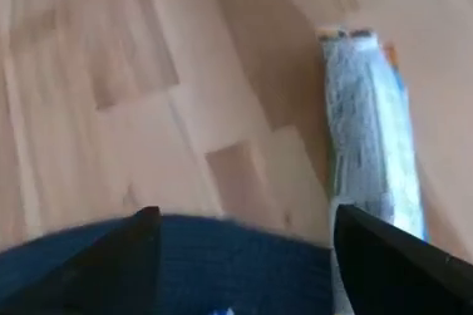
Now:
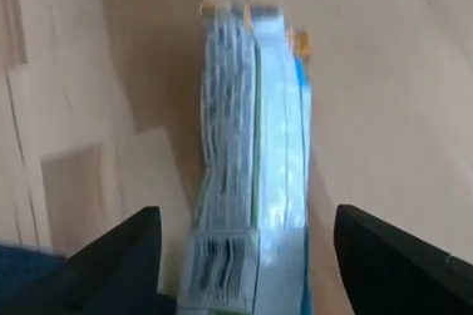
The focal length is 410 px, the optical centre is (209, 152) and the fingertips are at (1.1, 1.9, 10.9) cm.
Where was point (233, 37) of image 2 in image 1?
[349, 57]
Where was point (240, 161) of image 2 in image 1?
[369, 145]
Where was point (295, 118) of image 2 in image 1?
[401, 112]
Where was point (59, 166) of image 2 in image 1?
[219, 158]
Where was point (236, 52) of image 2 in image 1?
[353, 68]
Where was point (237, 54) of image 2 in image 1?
[354, 69]
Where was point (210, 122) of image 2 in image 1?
[338, 119]
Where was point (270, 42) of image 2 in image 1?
[372, 57]
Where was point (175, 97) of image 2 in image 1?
[298, 102]
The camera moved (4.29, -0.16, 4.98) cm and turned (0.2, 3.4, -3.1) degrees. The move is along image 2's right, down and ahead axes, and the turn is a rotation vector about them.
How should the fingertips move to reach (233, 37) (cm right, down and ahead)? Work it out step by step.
In image 1: (349, 57)
Lens distortion: small
Without the rotation = (349, 57) rotated by (-0.2, -3.4, 3.1) degrees = (327, 67)
Shift in x = 327 − 233 = 94 px
Pixels from centre = 327 − 209 = 118 px
Depth = (focal length × move right − pixels from centre × move ahead) ÷ shift = (410 × 4.29 − 118 × 4.98) ÷ 94 = (1758.9 − 587.64) ÷ 94 = 1171.26 ÷ 94 = 12.5 cm
Right of the camera = (x − centre x) × depth ÷ focal length = (233 − 209) × 12.5 ÷ 410 = 0.7 cm
Down from the camera = (y − centre y) × depth ÷ focal length = (37 − 152) × 12.5 ÷ 410 = -3.5 cm
Offset = (right, down, depth) − fingertips = (0.7, -3.5, 12.5) − (1.1, 1.9, 10.9) = (-0.4, -5.4, 1.6) cm
Would closing now pinch that exact spot? no
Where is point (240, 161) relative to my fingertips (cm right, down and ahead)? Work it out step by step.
In image 1: (369, 145)
Lens distortion: small
Without the rotation = (369, 145) rotated by (-0.2, -3.4, 3.1) degrees = (342, 154)
Shift in x = 342 − 240 = 102 px
Pixels from centre = 342 − 209 = 133 px
Depth = (focal length × move right − pixels from centre × move ahead) ÷ shift = (410 × 4.29 − 133 × 4.98) ÷ 102 = (1758.9 − 662.34) ÷ 102 = 1096.56 ÷ 102 = 10.8 cm
Right of the camera = (x − centre x) × depth ÷ focal length = (240 − 209) × 10.8 ÷ 410 = 0.8 cm
Down from the camera = (y − centre y) × depth ÷ focal length = (161 − 152) × 10.8 ÷ 410 = 0.2 cm
Offset = (right, down, depth) − fingertips = (0.8, 0.2, 10.8) − (1.1, 1.9, 10.9) = (-0.3, -1.7, -0.1) cm
Would closing now pinch that exact spot? maybe
